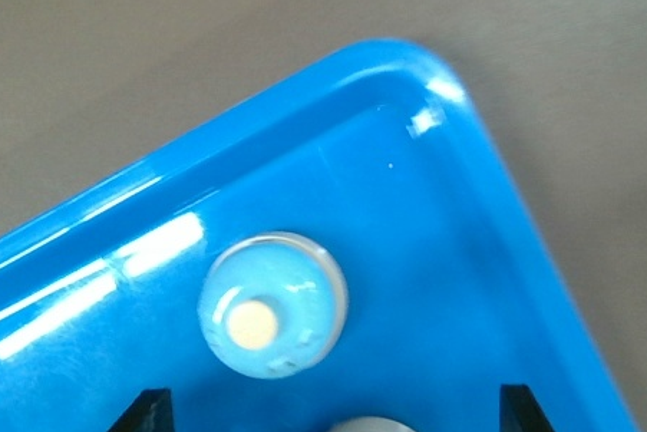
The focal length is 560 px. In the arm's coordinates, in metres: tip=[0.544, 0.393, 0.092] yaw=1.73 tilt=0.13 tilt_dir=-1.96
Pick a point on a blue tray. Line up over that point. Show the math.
Blue tray: pixel (365, 155)
Where the gripper would land: (371, 312)
Error right in the picture: about -0.001 m
Error up in the picture: about 0.073 m
Picture right, in the arm's axes = (cos(yaw), sin(yaw)) = (cos(1.73), sin(1.73)) = (-0.159, 0.987)
Picture up, in the arm's axes = (-sin(yaw), cos(yaw)) = (-0.987, -0.159)
Move = error right * picture right + error up * picture up = -0.001 * (-0.159, 0.987) + 0.073 * (-0.987, -0.159) = (-0.072, -0.013) m
Target = tip + move = (0.544, 0.393) + (-0.072, -0.013) = (0.472, 0.380) m
Length of the move = sqrt((-0.072)^2 + (-0.013)^2) = 0.073 m
Lined up before moving (within 0.02 m)? 0.073 >= 0.02, so no
